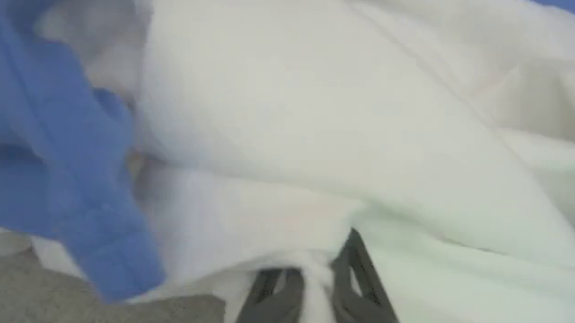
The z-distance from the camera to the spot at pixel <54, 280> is 5.4 in.
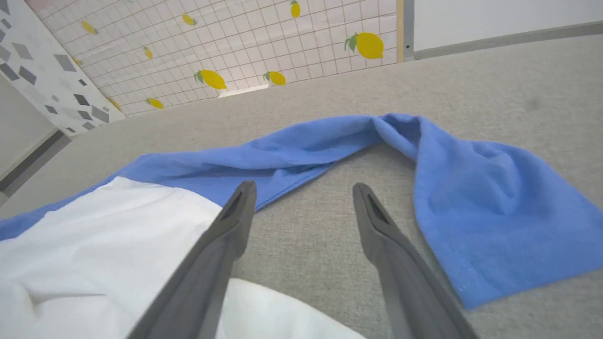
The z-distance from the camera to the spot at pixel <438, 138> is 6.8 in.
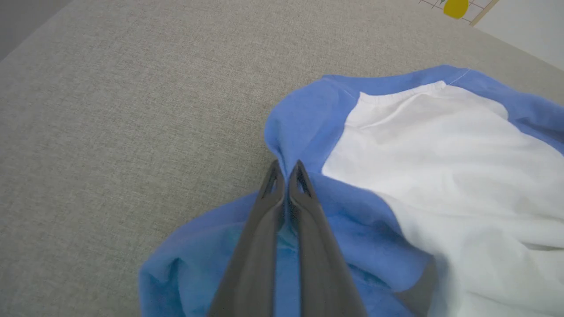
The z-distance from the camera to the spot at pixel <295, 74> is 7.3 in.
